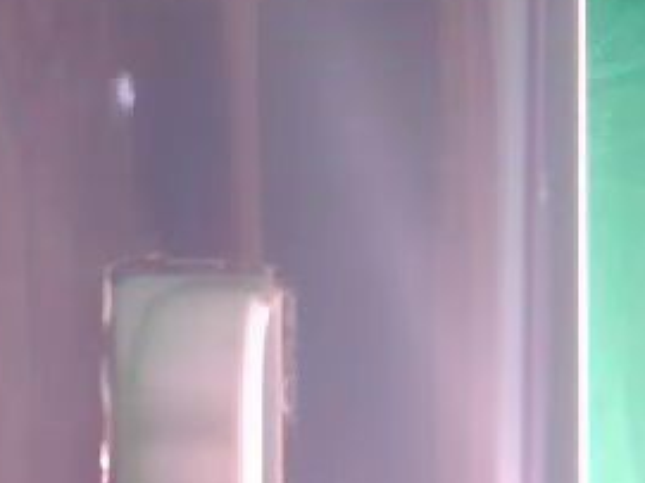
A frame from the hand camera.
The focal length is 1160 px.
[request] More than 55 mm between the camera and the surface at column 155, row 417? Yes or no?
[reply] Yes.
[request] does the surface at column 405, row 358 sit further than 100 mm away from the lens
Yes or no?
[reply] Yes.
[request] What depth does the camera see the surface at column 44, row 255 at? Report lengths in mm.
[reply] 245 mm.
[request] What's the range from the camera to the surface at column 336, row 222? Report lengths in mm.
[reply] 246 mm.
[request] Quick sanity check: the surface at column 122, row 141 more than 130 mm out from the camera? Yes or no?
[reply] Yes.
